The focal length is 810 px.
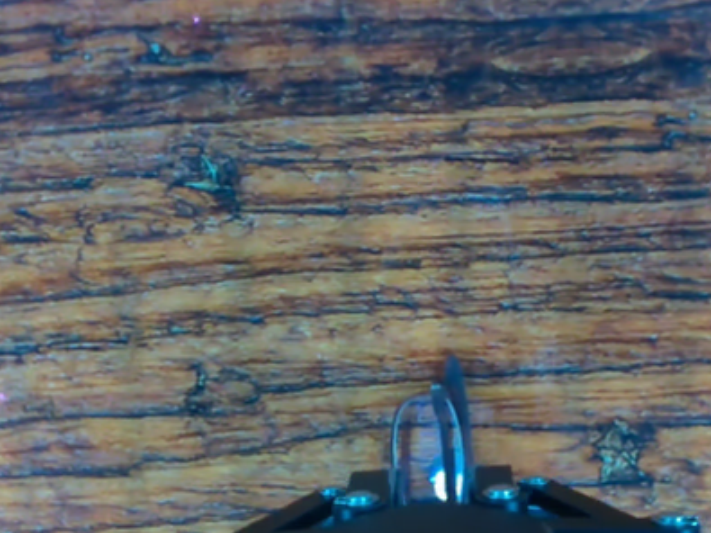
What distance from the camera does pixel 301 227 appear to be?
291 mm

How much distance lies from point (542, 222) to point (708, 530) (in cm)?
12.9

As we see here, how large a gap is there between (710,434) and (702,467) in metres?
0.012

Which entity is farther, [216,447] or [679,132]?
[216,447]

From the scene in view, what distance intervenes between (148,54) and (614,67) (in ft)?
0.525

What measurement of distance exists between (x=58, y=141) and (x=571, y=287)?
7.35 inches

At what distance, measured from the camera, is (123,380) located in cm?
30.4

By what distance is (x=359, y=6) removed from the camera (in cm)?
28.0

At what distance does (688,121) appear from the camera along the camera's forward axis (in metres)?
0.271

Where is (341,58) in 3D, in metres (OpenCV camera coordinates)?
(-0.005, -0.071, 0.282)

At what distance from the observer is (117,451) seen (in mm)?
308

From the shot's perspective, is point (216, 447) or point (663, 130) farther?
point (216, 447)

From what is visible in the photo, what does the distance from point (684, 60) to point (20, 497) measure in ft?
0.935

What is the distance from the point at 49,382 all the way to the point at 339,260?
0.114 metres

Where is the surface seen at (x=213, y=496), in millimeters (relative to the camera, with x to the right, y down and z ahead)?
(-52, 84, 306)

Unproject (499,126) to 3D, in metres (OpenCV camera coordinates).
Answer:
(0.050, -0.048, 0.279)

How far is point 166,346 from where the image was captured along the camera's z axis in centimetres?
30.1

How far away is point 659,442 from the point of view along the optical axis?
28.5 centimetres

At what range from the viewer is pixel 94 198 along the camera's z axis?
0.298m

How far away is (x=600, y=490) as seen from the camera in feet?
0.946
